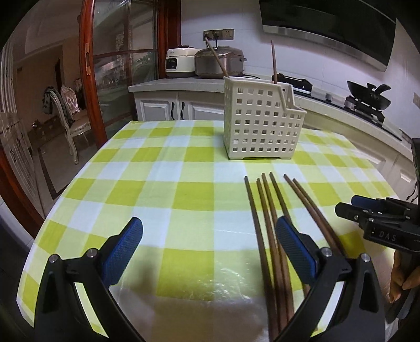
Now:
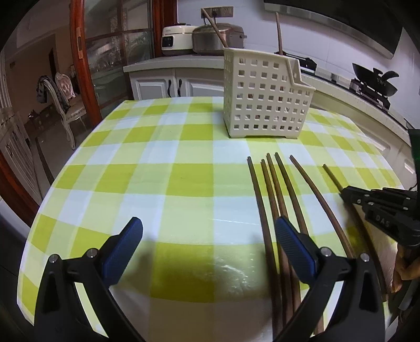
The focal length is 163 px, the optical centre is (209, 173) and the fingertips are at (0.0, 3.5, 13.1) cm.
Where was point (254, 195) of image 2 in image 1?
[250, 209]
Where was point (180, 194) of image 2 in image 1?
[185, 208]
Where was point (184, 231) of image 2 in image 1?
[187, 240]
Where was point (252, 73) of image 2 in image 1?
[249, 101]
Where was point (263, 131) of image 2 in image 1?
[259, 153]
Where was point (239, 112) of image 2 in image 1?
[237, 136]
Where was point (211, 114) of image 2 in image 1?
[212, 137]
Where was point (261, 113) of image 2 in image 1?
[257, 137]
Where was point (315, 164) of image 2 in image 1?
[307, 181]
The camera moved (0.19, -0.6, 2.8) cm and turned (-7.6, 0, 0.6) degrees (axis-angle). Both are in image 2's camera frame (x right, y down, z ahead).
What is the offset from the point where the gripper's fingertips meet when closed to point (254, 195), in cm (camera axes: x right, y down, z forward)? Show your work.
In image 1: (250, 209)
Lens distortion: small
Corrected for the turn = (250, 209) rotated by (7.6, 0, -0.6) degrees = (249, 186)
Parallax in y = 186 - 195 = -9 px, too small to triangulate
Estimated depth ≈ 18.7 cm
Right of the camera ≈ 5.4 cm
Down from the camera ≈ 2.6 cm
Offset = (right, down, depth) - fingertips = (5.4, 2.6, 18.7) - (0.0, 3.5, 13.1) = (5.4, -0.9, 5.6) cm
Between the fingers? no
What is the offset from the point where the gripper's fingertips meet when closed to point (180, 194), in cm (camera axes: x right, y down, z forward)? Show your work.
In image 1: (185, 208)
Lens distortion: small
Corrected for the turn = (185, 208) rotated by (7.6, 0, -0.6) degrees = (186, 186)
Parallax in y = 186 - 194 = -8 px, too small to triangulate
Estimated depth ≈ 18.9 cm
Right of the camera = (x - centre x) * depth / focal length = (180 - 209) * 18.9 / 163 = -3.4 cm
Down from the camera = (y - centre y) * depth / focal length = (194 - 173) * 18.9 / 163 = 2.4 cm
Offset = (right, down, depth) - fingertips = (-3.4, 2.4, 18.9) - (0.0, 3.5, 13.1) = (-3.4, -1.1, 5.8) cm
Between the fingers? no
